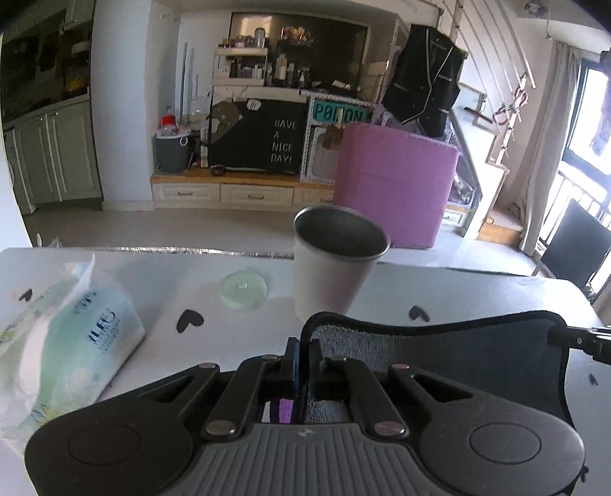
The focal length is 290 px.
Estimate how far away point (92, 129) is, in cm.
133.2
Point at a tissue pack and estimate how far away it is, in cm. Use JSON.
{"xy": [64, 343], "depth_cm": 15.5}
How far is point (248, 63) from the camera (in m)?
1.363
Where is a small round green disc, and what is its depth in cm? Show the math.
Location: (242, 287)
Edge pixels: (220, 290), (268, 290)
Apparent size = 268 - 220 = 48 px
Physical size ≈ 5.2 cm
Distance = focal length · physical size / apparent size = 290 · 5.2 / 48 = 31.4 cm
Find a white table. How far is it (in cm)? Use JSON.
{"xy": [477, 293], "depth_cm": 37.1}
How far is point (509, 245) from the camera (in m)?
2.228
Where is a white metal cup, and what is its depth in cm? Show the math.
Location: (332, 267)
Edge pixels: (293, 264), (375, 264)
Apparent size = 375 - 293 = 82 px
Physical size ≈ 6.8 cm
Distance = focal length · physical size / apparent size = 290 · 6.8 / 82 = 24.0 cm
